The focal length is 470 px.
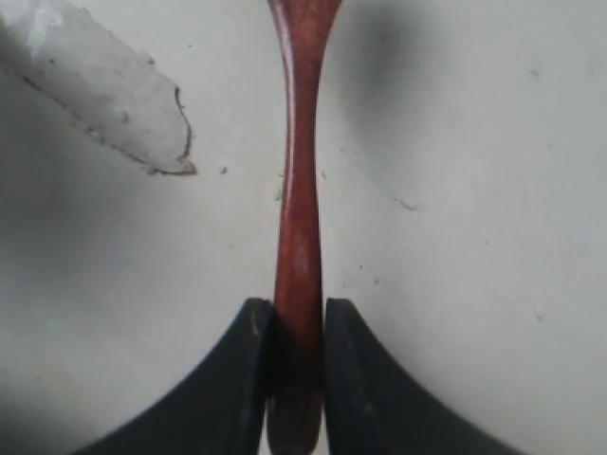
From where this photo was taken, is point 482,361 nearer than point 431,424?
No

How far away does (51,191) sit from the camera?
0.149m

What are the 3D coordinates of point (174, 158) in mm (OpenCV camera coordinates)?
(-42, -16, 154)

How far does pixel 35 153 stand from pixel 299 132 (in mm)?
90

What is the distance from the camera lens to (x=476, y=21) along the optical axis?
6.90 inches

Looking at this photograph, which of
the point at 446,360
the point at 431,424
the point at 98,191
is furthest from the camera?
the point at 446,360

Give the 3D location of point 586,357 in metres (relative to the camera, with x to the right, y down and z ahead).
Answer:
(0.109, 0.058, 0.181)

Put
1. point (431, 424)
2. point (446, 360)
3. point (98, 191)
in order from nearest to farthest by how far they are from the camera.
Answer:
point (431, 424) → point (98, 191) → point (446, 360)

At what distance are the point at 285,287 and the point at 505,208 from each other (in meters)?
0.107

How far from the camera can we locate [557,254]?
0.180 m

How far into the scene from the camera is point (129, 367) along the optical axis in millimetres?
153

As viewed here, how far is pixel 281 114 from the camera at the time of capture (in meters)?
0.162

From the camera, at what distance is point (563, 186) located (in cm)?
18.1

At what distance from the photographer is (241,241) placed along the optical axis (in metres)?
0.159

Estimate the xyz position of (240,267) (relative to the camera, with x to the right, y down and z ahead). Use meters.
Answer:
(-0.021, 0.020, 0.159)

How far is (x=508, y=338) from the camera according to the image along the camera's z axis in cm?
17.6

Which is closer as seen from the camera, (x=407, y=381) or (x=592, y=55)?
(x=407, y=381)

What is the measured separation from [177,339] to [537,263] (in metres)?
0.134

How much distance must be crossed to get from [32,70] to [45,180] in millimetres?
34

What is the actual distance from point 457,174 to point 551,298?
6.0 centimetres

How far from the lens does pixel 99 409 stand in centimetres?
15.1

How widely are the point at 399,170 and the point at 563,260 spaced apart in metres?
0.074
